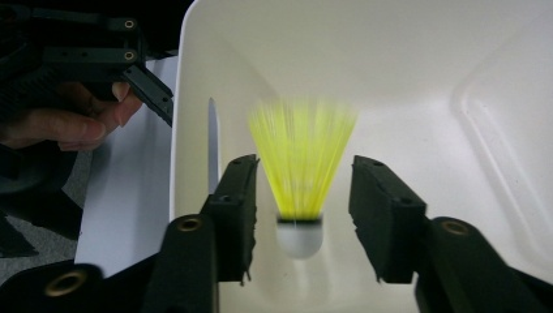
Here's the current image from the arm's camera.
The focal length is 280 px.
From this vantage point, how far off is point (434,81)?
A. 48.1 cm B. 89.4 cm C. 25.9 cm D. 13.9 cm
C
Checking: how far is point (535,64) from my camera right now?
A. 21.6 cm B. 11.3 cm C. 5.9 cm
A
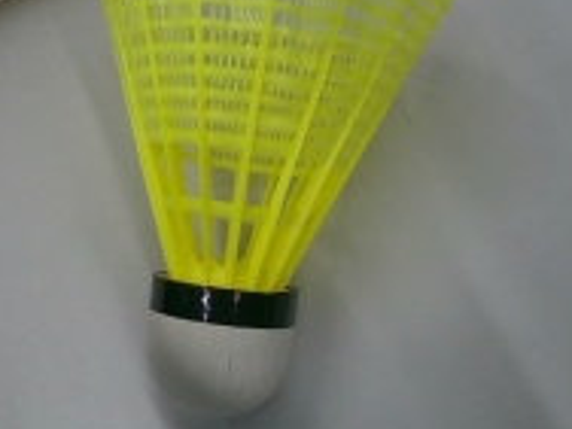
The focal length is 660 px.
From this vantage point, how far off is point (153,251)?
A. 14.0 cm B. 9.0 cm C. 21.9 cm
A
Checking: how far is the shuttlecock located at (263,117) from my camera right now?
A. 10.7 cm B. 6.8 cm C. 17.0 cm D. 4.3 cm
A
